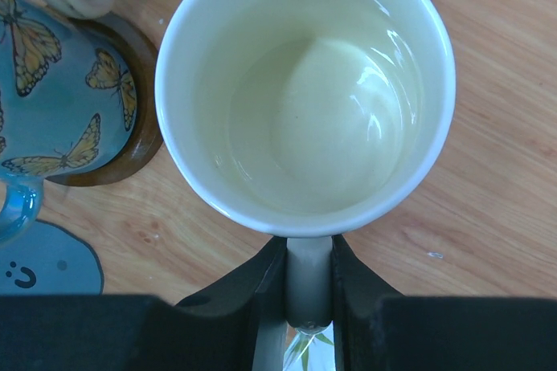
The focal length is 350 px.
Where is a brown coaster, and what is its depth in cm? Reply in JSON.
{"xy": [129, 40], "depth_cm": 20.3}
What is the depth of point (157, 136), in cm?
21.4
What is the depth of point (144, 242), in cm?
22.4
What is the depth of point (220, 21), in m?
0.11
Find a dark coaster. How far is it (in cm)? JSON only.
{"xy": [47, 264], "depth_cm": 22.7}
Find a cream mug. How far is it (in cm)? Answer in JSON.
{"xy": [305, 87], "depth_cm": 13.9}
